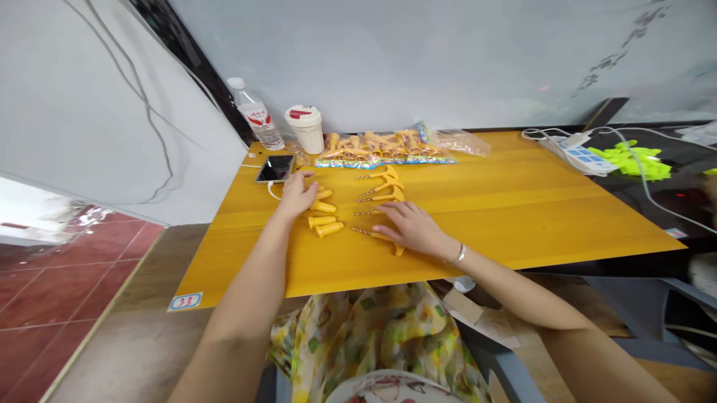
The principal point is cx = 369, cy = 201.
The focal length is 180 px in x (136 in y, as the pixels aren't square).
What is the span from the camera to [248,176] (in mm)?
475

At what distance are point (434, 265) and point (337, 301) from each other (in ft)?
0.993

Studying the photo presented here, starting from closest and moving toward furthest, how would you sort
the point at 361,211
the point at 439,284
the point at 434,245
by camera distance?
the point at 434,245 < the point at 361,211 < the point at 439,284

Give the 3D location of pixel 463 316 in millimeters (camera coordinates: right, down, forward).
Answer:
(375, 613, 706)

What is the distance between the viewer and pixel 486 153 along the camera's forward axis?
0.575m

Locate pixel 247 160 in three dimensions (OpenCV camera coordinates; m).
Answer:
(-0.360, -0.155, 0.525)

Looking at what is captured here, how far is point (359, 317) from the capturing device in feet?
1.409

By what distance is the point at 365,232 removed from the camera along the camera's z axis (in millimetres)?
365

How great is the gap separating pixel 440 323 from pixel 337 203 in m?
0.462

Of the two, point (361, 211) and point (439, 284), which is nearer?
point (361, 211)

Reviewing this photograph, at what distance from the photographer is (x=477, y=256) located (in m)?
0.298

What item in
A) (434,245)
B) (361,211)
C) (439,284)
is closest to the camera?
(434,245)

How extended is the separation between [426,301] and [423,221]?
33.5cm

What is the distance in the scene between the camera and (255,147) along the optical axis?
56.4cm

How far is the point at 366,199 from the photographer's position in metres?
0.427

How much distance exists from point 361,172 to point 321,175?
0.369ft

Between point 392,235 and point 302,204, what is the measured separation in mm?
184

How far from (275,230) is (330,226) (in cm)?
9.9

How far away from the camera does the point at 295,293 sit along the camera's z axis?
300 mm

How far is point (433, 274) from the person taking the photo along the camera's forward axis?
1.054 ft

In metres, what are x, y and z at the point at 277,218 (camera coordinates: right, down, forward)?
(-0.161, 0.043, 0.310)

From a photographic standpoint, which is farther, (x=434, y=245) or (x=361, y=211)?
(x=361, y=211)
